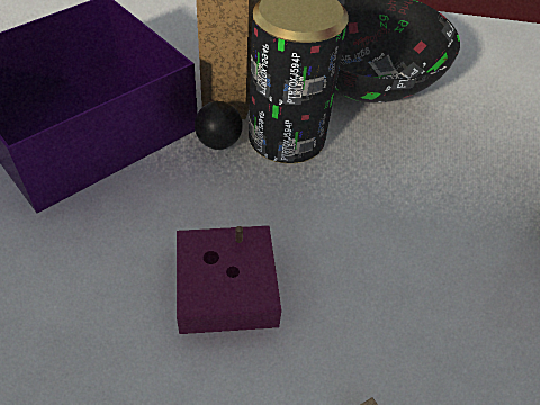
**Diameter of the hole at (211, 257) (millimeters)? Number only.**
11

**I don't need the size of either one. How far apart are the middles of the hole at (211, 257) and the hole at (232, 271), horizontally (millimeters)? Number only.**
18

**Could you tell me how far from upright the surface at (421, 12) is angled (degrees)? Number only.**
13

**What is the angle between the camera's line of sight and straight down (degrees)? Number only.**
40

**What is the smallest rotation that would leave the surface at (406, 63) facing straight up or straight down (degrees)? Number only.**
42

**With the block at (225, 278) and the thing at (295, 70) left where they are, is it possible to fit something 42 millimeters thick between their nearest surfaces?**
yes

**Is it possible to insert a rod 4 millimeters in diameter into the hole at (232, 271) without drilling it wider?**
yes

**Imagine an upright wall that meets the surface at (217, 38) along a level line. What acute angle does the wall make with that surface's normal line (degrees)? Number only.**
90

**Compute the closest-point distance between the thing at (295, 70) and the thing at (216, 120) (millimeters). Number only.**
6

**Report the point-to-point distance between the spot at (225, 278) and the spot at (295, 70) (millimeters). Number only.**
149

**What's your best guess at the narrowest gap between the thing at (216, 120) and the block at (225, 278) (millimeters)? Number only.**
88

